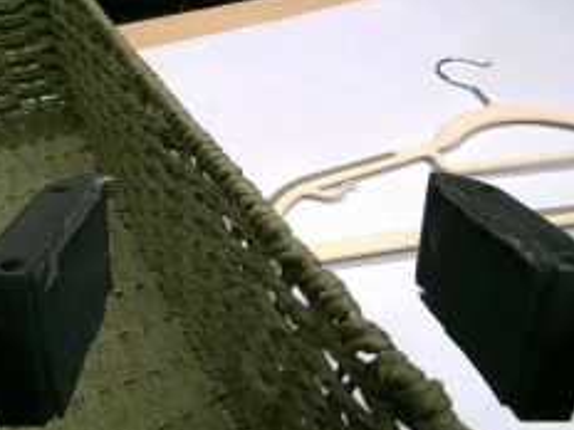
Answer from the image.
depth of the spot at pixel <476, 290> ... 92 mm
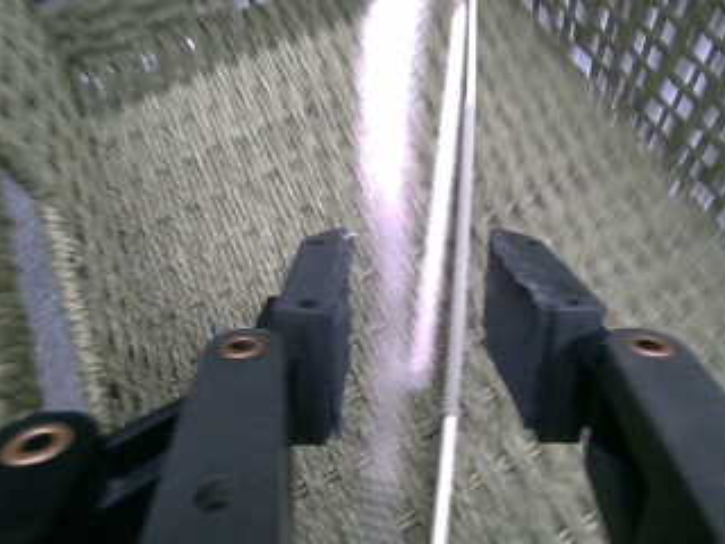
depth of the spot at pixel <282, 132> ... 252 mm
